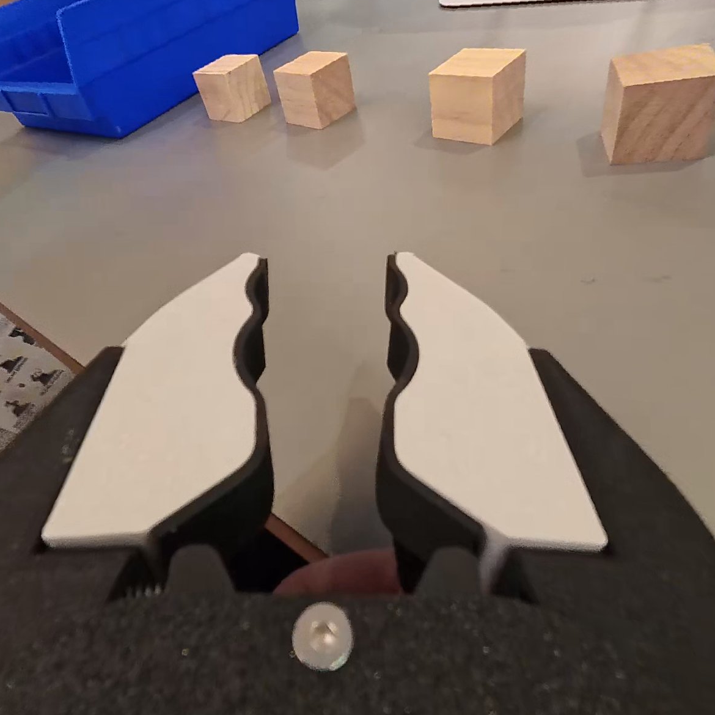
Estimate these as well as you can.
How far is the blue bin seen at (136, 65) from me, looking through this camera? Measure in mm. Approximately 373 millimeters
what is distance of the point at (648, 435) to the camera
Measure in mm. Approximately 149 millimeters
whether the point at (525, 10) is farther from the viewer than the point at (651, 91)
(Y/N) Y
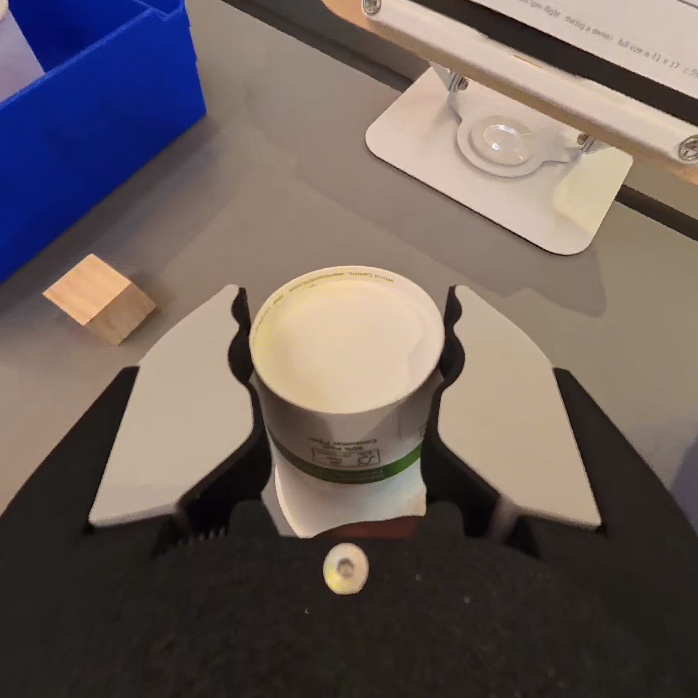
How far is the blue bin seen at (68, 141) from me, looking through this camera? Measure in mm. Approximately 246 millimeters
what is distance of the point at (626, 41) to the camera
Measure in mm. Approximately 169 millimeters
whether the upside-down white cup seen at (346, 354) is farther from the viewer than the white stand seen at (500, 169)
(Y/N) N
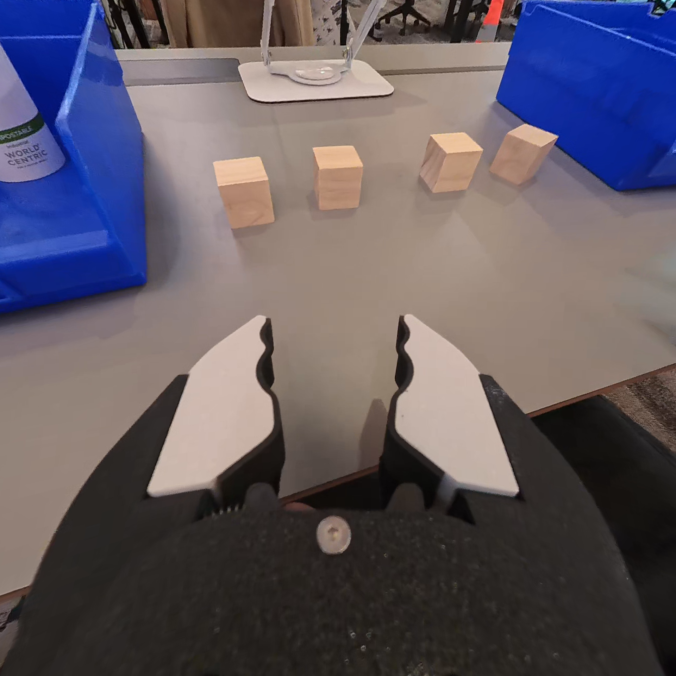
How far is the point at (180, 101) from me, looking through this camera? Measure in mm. Approximately 389 millimeters
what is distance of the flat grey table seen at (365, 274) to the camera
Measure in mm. Approximately 227 millimeters
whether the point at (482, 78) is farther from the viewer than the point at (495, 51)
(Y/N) N
